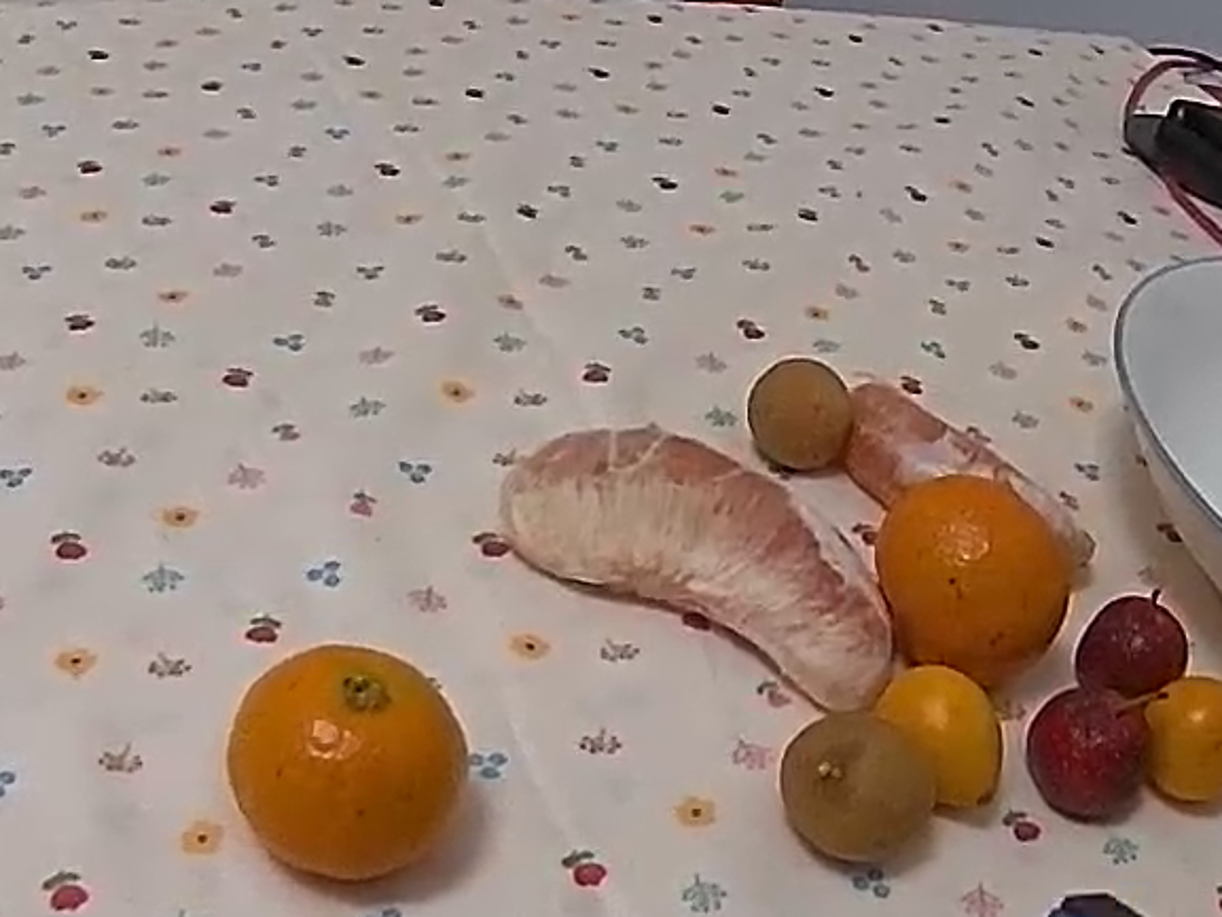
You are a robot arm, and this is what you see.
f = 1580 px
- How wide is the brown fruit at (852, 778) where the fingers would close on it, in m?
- 0.026 metres
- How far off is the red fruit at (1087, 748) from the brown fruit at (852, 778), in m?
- 0.055 metres
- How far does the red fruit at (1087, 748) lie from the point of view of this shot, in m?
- 0.289 metres
